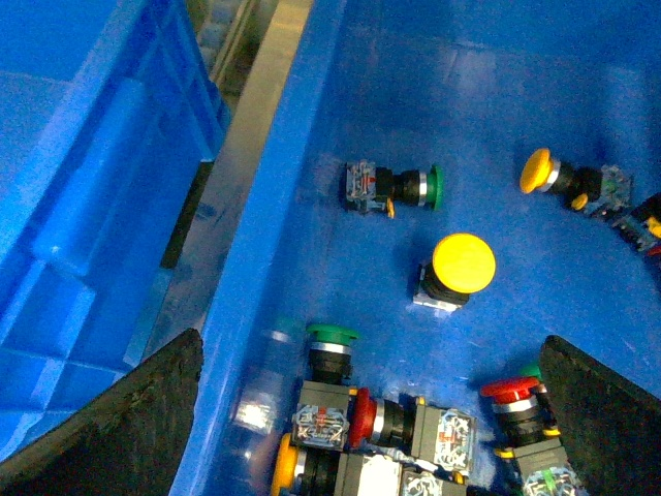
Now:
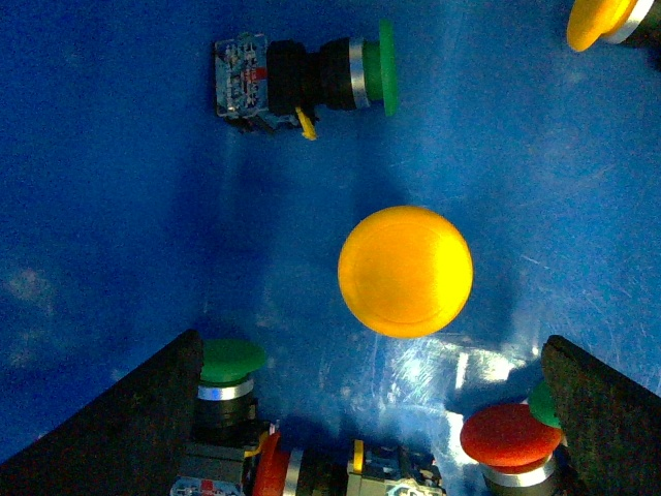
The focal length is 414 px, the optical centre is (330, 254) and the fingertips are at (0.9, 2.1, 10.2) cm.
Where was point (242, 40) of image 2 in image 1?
[362, 163]
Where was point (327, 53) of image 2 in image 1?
[406, 175]
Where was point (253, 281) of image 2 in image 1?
[348, 297]
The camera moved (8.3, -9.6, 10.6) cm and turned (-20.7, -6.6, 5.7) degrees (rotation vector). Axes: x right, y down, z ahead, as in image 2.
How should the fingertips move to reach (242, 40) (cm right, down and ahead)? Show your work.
Same point in image 1: (362, 163)
Lens distortion: small
Without the rotation = (362, 163) rotated by (20.7, 6.6, -5.7) degrees = (401, -25)
Parallax in x = 401 - 242 = 159 px
Pixels from centre = 401 - 330 = 71 px
Depth = (focal length * move right - pixels from centre * move ahead) / parallax = (414 * 8.3 - 71 * 10.6) / 159 = (3436.2 - 752.6) / 159 = 2683.6 / 159 = 16.9 cm
Right of the camera = (x - centre x) * depth / focal length = (242 - 330) * 16.9 / 414 = -3.6 cm
Down from the camera = (y - centre y) * depth / focal length = (40 - 254) * 16.9 / 414 = -8.7 cm
Offset = (right, down, depth) - fingertips = (-3.6, -8.7, 16.9) - (0.9, 2.1, 10.2) = (-4.5, -10.8, 6.7) cm
Between the fingers? no
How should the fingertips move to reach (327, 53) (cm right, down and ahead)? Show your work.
Same point in image 1: (406, 175)
Lens distortion: small
Without the rotation = (406, 175) rotated by (20.7, 6.6, -5.7) degrees = (455, -17)
Parallax in x = 455 - 327 = 128 px
Pixels from centre = 455 - 330 = 125 px
Depth = (focal length * move right - pixels from centre * move ahead) / parallax = (414 * 8.3 - 125 * 10.6) / 128 = (3436.2 - 1325) / 128 = 2111.2 / 128 = 16.5 cm
Right of the camera = (x - centre x) * depth / focal length = (327 - 330) * 16.5 / 414 = -0.1 cm
Down from the camera = (y - centre y) * depth / focal length = (53 - 254) * 16.5 / 414 = -8.0 cm
Offset = (right, down, depth) - fingertips = (-0.1, -8.0, 16.5) - (0.9, 2.1, 10.2) = (-1.0, -10.1, 6.3) cm
Between the fingers? no
